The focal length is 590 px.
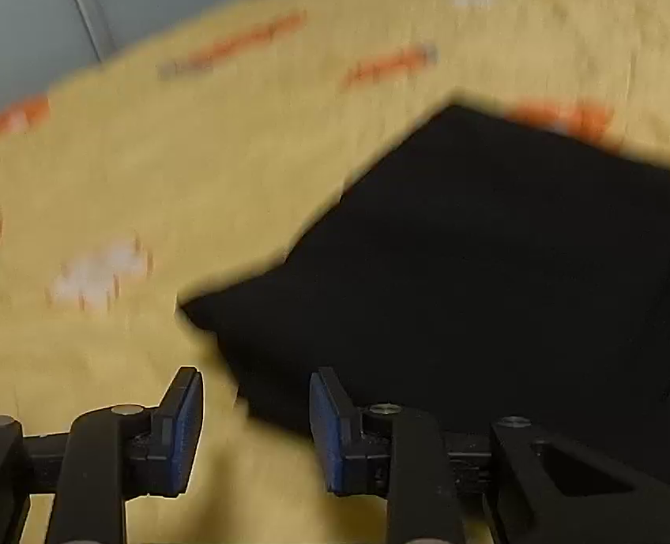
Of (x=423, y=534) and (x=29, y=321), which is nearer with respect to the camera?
(x=423, y=534)

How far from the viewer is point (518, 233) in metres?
0.245

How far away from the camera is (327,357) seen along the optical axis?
0.685ft

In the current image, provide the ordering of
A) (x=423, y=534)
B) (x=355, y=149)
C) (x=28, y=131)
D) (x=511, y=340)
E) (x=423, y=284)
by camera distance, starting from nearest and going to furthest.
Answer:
(x=423, y=534), (x=511, y=340), (x=423, y=284), (x=355, y=149), (x=28, y=131)

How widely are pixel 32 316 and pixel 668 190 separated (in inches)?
13.44

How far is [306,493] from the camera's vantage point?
19.0 centimetres

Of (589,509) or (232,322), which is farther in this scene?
(232,322)

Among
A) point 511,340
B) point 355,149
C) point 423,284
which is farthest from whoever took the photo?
point 355,149

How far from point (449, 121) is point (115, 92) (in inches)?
17.77

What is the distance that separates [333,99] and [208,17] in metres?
0.487

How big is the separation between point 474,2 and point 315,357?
550 millimetres

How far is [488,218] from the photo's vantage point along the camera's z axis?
258mm

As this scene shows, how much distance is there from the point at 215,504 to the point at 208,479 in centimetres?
1.2

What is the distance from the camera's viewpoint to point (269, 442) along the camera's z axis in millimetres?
211

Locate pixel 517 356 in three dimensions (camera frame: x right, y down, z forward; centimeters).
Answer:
(6.4, 2.9, 19.8)

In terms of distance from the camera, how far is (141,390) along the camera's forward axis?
250 millimetres

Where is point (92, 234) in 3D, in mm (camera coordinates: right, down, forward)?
(-164, -25, 376)

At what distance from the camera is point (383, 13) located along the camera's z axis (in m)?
0.650

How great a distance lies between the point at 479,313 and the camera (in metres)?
0.218

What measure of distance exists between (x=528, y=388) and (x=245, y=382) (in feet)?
0.343

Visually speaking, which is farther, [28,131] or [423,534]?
[28,131]

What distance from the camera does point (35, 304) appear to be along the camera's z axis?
32.4cm

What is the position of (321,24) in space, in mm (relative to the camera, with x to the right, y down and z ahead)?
(-11, -292, 658)
